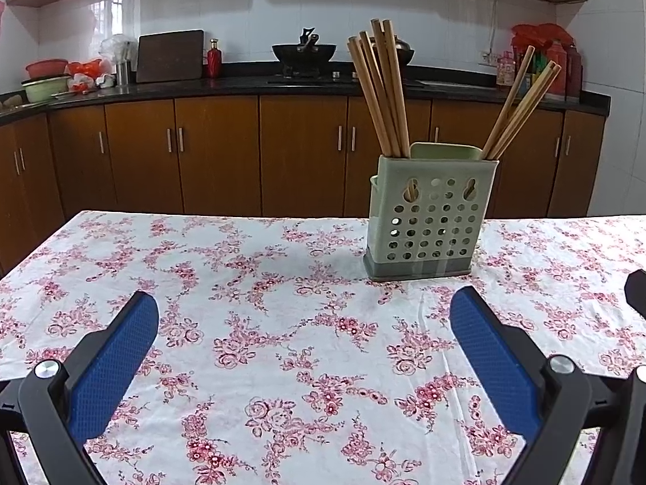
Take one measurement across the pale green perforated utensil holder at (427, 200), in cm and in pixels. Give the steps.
Actual span ≈ 14.8 cm
Opposite edges: (424, 278), (436, 143)
Span in the image = √((436 - 424)² + (278 - 143)²) = 136 px
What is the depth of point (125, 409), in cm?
19.2
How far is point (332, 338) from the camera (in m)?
0.282
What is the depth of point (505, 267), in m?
0.378
